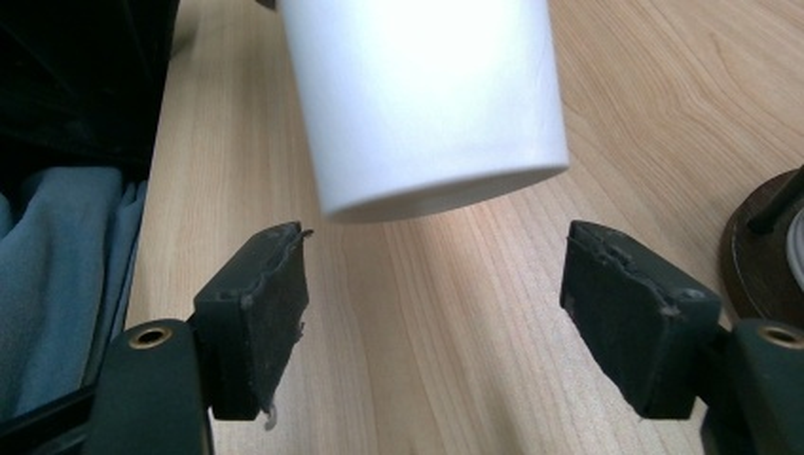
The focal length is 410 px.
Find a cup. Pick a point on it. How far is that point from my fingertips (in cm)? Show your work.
Where the fingertips would meet: pixel (433, 251), depth ≈ 11.2 cm
Cup: pixel (427, 80), depth ≈ 8.1 cm
Ahead = object depth - fingertip depth = 8.1 - 11.2 = -3.1 cm
Right of the fingertips ≈ -0.4 cm
Down from the fingertips ≈ -3.5 cm
Straight-line distance = sqrt(ahead^2 + right^2 + down^2) = sqrt((-3.1)^2 + (-0.4)^2 + (-3.5)^2) = 4.7 cm
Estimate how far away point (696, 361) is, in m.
0.07
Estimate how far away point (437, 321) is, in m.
0.18
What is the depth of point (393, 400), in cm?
16.3
